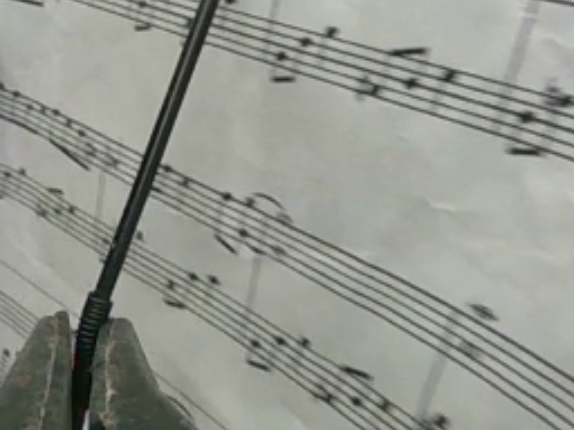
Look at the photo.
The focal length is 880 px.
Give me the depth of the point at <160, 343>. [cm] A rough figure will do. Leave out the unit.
21
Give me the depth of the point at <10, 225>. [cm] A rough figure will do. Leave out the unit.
22
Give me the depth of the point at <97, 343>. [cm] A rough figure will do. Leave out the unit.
13
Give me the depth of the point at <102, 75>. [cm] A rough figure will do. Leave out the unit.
20
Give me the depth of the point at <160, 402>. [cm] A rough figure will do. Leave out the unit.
10
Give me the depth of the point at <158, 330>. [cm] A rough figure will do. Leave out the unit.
21
